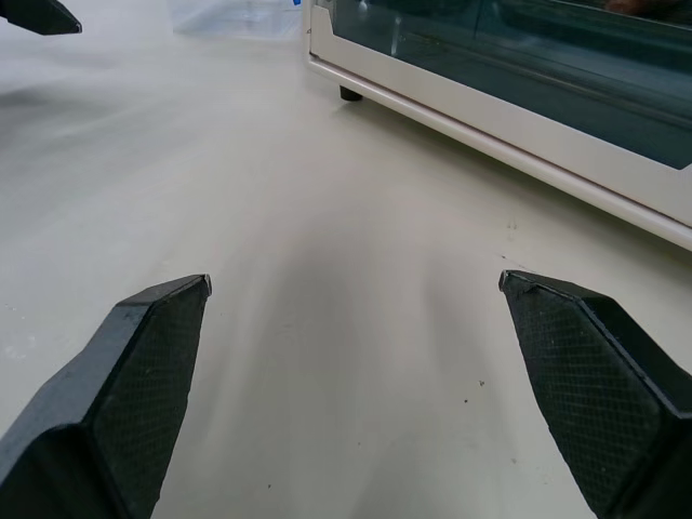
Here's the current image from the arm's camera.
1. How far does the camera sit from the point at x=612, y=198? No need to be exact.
roughly 19 centimetres
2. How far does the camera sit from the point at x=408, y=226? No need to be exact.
roughly 20 centimetres
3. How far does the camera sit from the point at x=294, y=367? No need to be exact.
roughly 14 centimetres
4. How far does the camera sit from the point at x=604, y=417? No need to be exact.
roughly 7 centimetres
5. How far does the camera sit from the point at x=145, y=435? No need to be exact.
roughly 7 centimetres
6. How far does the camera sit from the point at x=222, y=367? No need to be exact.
roughly 14 centimetres
